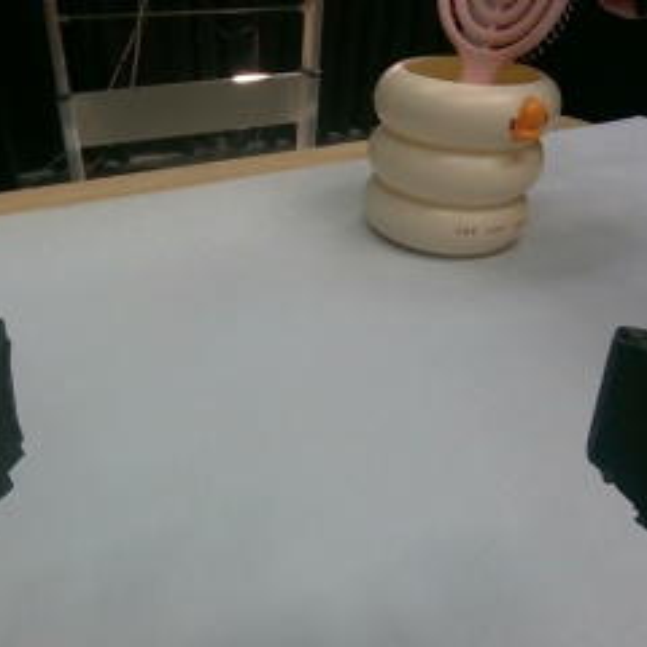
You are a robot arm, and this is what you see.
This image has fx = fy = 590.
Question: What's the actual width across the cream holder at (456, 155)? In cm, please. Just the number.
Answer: 9.7

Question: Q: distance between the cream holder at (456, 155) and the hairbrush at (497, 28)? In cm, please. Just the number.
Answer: 6.7

